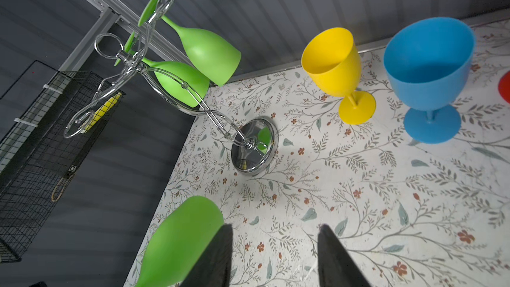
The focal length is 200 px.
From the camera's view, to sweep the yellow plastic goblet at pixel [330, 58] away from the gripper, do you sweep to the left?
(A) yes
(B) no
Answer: B
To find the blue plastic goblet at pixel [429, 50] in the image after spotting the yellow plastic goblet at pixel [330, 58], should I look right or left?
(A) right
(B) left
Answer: A
